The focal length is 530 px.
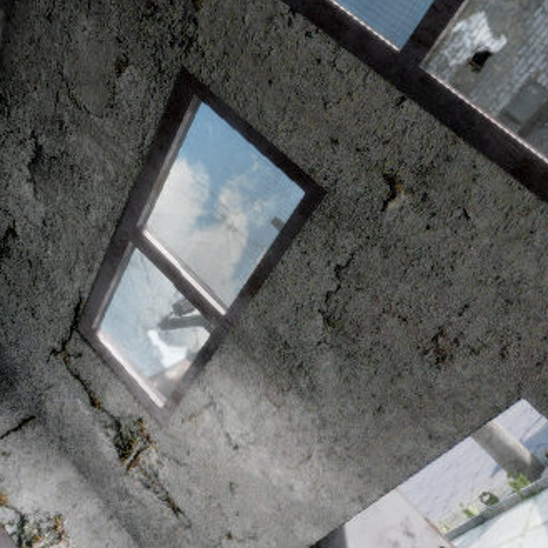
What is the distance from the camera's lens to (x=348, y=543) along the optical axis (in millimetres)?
4513

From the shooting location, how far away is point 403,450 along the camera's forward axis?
3.46 meters

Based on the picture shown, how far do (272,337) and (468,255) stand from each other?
1413 millimetres

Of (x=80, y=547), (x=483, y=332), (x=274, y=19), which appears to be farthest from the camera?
(x=80, y=547)

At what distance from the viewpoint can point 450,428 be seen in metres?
3.27

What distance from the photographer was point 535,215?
2.81m

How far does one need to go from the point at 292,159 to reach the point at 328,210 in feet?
1.29

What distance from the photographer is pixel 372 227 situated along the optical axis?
3243 millimetres

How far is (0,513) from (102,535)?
3.53ft

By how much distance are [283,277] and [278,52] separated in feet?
4.42

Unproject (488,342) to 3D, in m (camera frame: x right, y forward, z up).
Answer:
(1.15, 3.05, -0.40)

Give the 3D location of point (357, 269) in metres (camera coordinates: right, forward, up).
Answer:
(0.49, 3.35, 0.01)

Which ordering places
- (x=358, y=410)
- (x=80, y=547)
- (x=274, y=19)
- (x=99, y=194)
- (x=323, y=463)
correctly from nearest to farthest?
1. (x=274, y=19)
2. (x=358, y=410)
3. (x=323, y=463)
4. (x=99, y=194)
5. (x=80, y=547)

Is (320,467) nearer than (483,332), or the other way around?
(483,332)

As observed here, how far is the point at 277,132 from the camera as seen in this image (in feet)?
11.2

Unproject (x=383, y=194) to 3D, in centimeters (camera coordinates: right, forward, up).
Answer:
(60, 317, 42)

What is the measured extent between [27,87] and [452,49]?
78.4ft

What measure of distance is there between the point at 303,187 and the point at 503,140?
1115mm

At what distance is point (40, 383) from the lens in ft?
18.4

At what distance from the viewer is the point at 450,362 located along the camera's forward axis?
10.4 feet

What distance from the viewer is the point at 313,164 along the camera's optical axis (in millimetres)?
3343

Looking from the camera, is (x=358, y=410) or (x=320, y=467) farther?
(x=320, y=467)

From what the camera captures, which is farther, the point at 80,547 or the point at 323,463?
the point at 80,547
